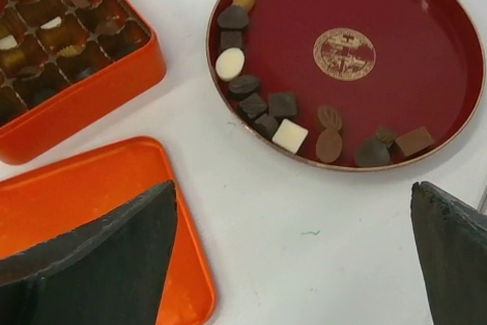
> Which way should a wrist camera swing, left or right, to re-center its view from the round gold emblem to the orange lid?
Left.
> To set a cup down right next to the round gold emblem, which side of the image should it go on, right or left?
Right.
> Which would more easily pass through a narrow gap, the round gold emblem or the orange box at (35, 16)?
The round gold emblem.
